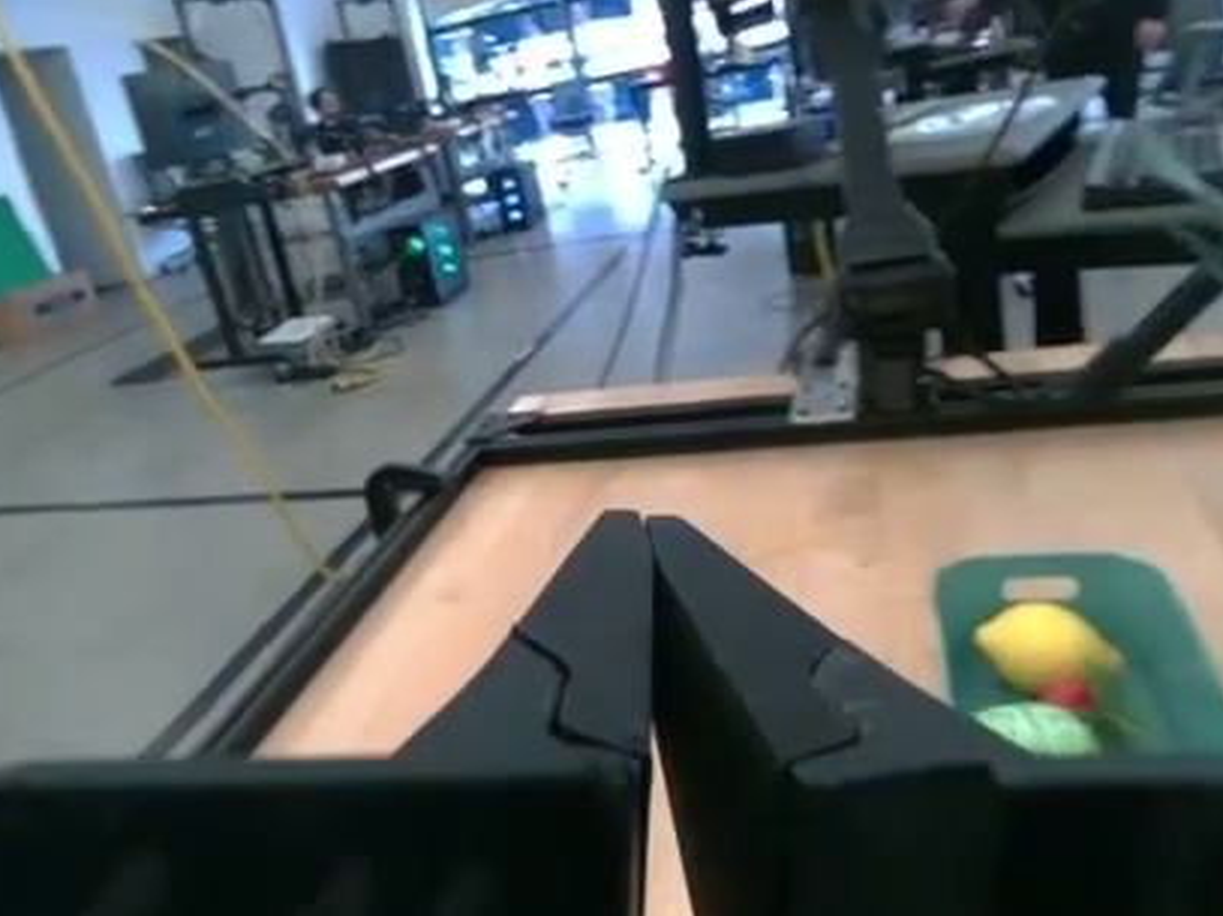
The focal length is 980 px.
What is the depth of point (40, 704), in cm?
226.8
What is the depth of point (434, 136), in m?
5.145
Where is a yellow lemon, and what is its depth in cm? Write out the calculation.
Pixel: (1041, 641)
Edges: (986, 659), (1093, 630)
Size in the image = sqrt((1093 - 986)^2 + (659 - 630)^2) = 111 px
True size: about 4.9 cm
Distance from the camera = focal length * true size / size in the image = 980 * 4.9 / 111 = 43.3 cm
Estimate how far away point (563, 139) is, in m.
5.240
